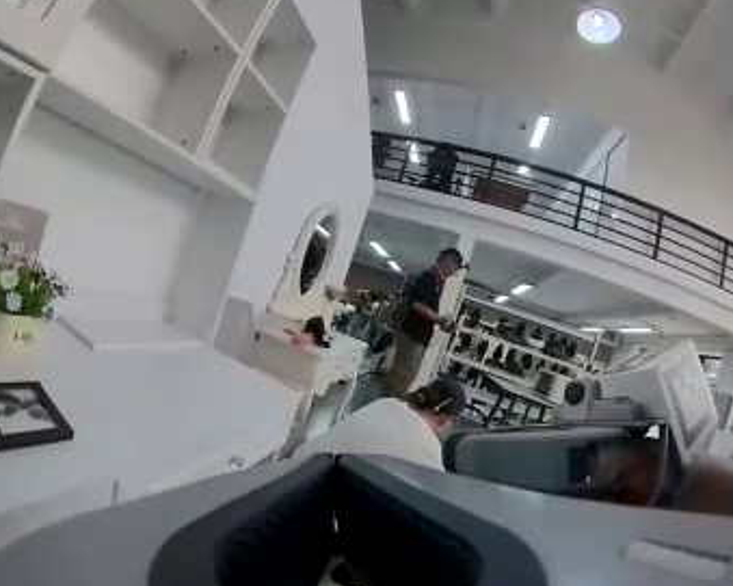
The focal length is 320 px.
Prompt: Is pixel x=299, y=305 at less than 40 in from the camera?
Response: No.

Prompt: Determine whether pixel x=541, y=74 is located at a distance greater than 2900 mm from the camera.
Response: Yes.

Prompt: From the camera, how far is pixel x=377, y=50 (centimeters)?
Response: ~460.9 cm.

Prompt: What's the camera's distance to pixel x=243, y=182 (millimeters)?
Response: ~1011 mm.

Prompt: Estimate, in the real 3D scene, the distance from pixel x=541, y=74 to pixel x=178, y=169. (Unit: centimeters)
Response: ~545.8 cm.

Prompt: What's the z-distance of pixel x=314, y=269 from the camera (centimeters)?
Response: ~226.2 cm.

